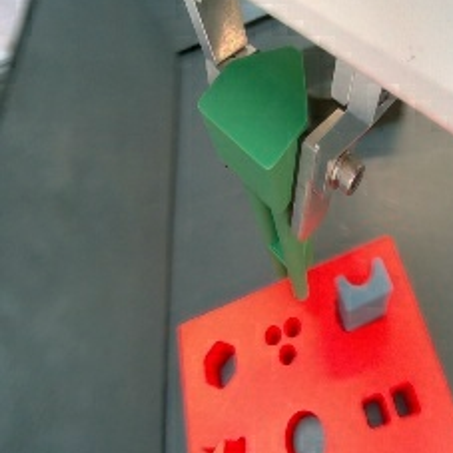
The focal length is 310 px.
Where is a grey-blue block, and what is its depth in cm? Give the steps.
Pixel: (362, 304)
Edges: (340, 305), (389, 282)
Size in the image = √((389 - 340)² + (305 - 282)²) = 54 px
Physical size ≈ 4.0 cm
Distance = focal length × physical size / size in the image = 310 × 4.0 / 54 = 23.0 cm
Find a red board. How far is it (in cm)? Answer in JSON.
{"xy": [294, 360], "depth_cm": 31.5}
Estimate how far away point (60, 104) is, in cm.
40.3
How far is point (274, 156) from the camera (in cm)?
11.1
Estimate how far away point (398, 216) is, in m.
0.364
